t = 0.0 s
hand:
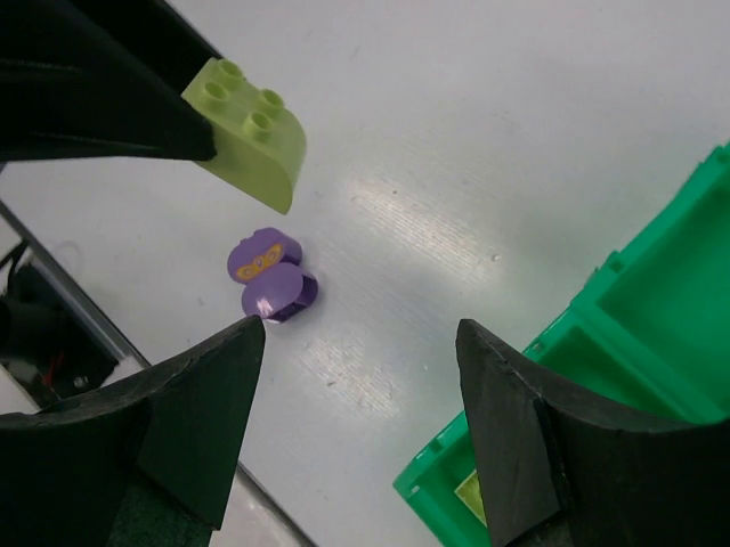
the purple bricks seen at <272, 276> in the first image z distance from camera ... 15.4 inches
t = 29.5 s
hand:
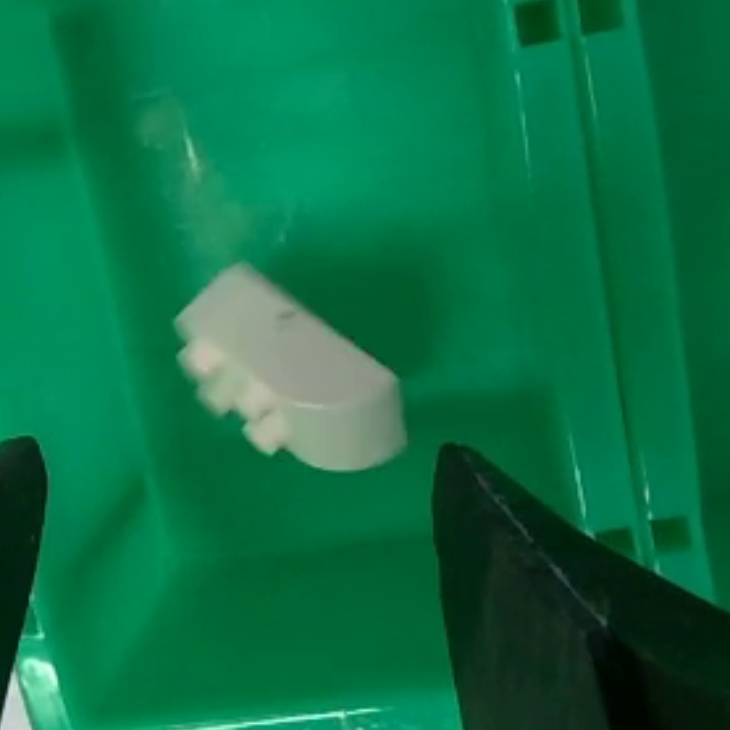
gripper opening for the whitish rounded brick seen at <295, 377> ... 1.1 inches
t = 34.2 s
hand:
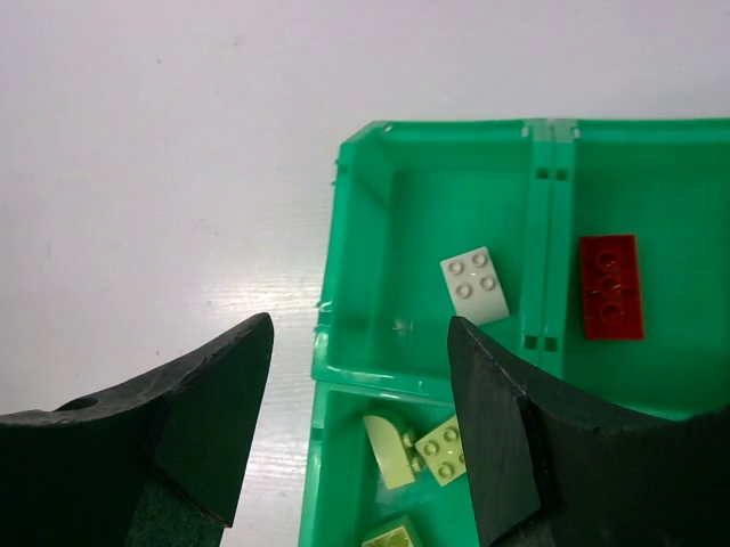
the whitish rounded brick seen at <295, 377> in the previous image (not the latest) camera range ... 8.4 inches
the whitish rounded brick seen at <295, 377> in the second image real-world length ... 2.2 inches
